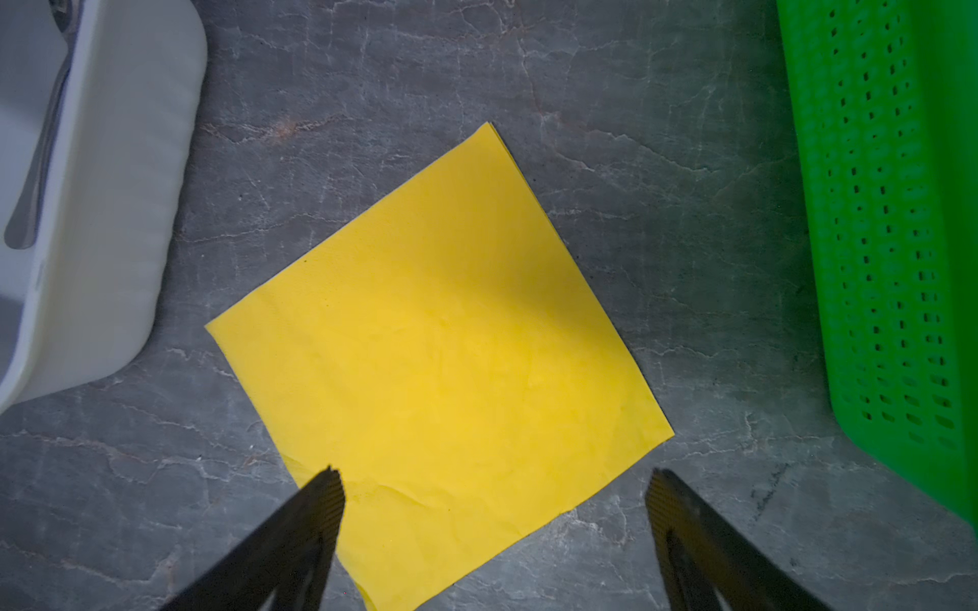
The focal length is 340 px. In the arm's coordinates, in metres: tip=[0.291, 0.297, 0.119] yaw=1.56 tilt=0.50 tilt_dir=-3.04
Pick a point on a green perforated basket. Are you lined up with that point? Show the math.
Green perforated basket: pixel (881, 58)
Spot straight below the gripper: (500, 393)
Offset right in the image ≈ 0.149 m
Offset up in the image ≈ 0.136 m
Image right, in the arm's axes = (cos(yaw), sin(yaw)) = (cos(1.56), sin(1.56)) = (0.011, 1.000)
Image up, in the arm's axes = (-sin(yaw), cos(yaw)) = (-1.000, 0.011)
Move = offset right × image right + offset up × image up = 0.149 × (0.011, 1.000) + 0.136 × (-1.000, 0.011) = (-0.134, 0.150) m
New position = tip + move = (0.291, 0.297) + (-0.134, 0.150) = (0.157, 0.447) m
Distance to move = √((-0.134)² + 0.150²) = 0.201 m
Lined up (within 0.02 m)? 0.201 ≥ 0.02, so no
